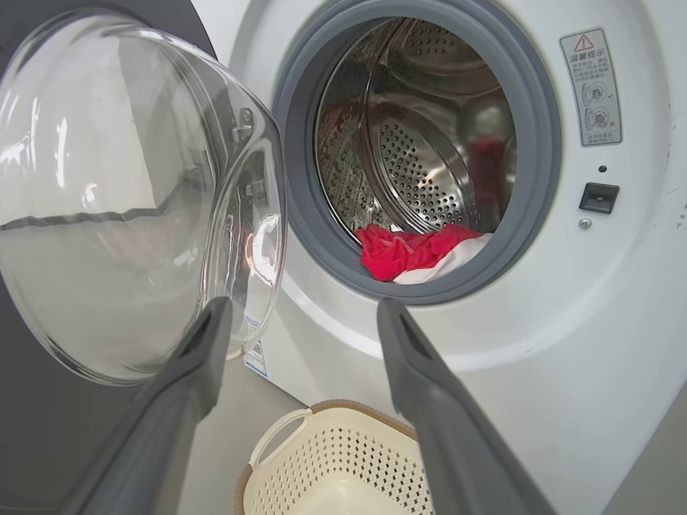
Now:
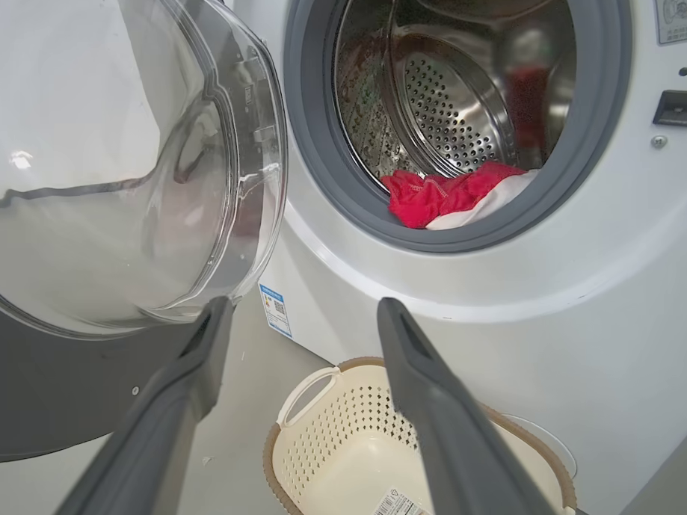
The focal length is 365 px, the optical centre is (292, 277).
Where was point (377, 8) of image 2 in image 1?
[357, 78]
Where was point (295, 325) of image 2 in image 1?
[269, 365]
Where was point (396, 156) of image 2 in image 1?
[371, 208]
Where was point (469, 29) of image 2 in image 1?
[436, 102]
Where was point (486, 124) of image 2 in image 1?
[451, 184]
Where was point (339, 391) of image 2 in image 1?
[311, 432]
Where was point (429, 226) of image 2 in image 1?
[396, 280]
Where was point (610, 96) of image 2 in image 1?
[544, 183]
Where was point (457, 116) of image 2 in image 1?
[426, 176]
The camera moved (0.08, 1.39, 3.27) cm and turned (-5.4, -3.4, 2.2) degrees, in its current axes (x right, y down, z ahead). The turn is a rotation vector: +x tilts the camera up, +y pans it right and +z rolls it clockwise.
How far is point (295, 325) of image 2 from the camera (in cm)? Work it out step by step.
In image 1: (269, 365)
Lens distortion: small
With the camera's turn undone = (269, 365) rotated by (5.4, 3.4, -2.2) degrees = (294, 330)
Parallax in y = 330 - 325 = 5 px, too small to triangulate
Estimated depth: about 71.9 cm
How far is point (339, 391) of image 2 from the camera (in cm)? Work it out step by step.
In image 1: (311, 432)
Lens distortion: small
With the camera's turn undone = (311, 432) rotated by (5.4, 3.4, -2.2) degrees = (337, 392)
Parallax in x = 337 - 339 = -2 px, too small to triangulate
Estimated depth: about 53.4 cm
